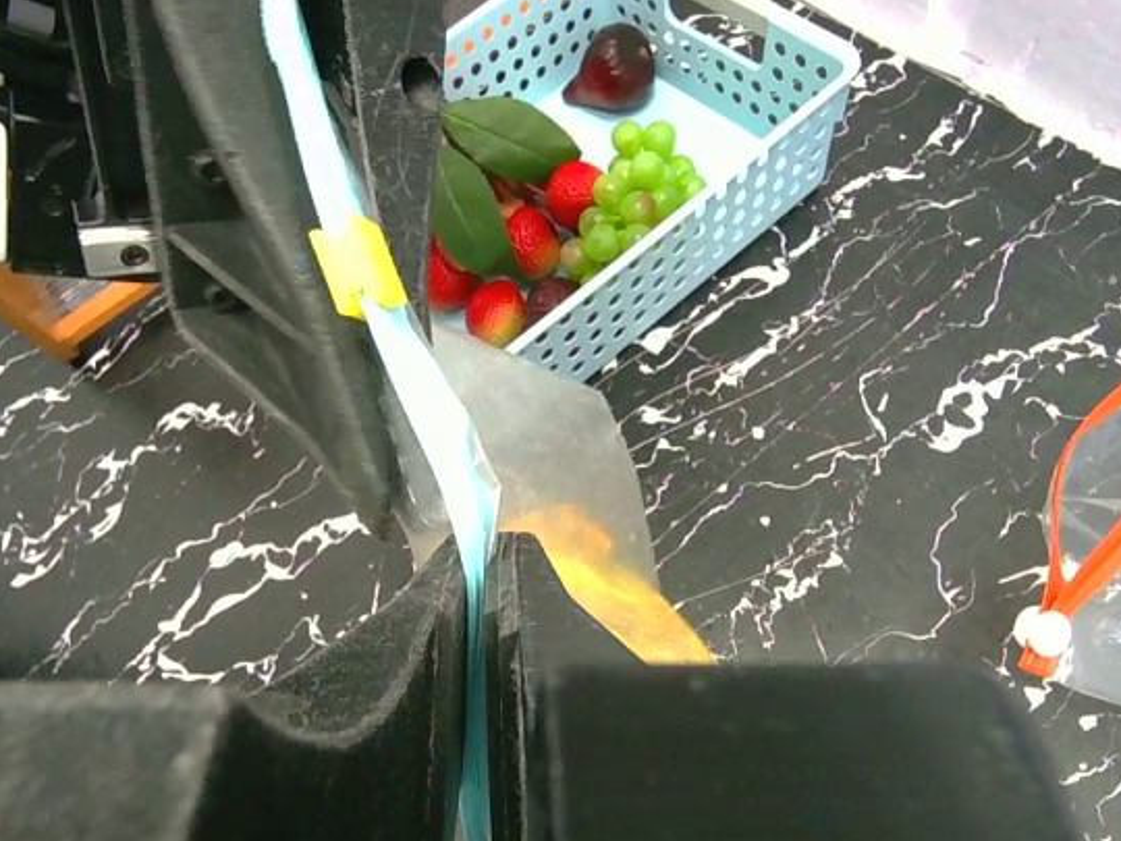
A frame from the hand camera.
If I drew a straight line from the fruit at 617,73 to the light-blue basket at 750,173, how long would it be?
A. 7.4 cm
B. 15.0 cm
Answer: B.
Find the true width of the fruit at 617,73.
A. 2.7 cm
B. 4.9 cm
Answer: B.
How far off is the light-blue basket from whoever took this picture?
A. 77.1 cm
B. 40.8 cm
Answer: B.
How far back from the lens is the fruit at 617,73?
A. 100.7 cm
B. 50.8 cm
C. 13.0 cm
D. 25.7 cm
Answer: B.
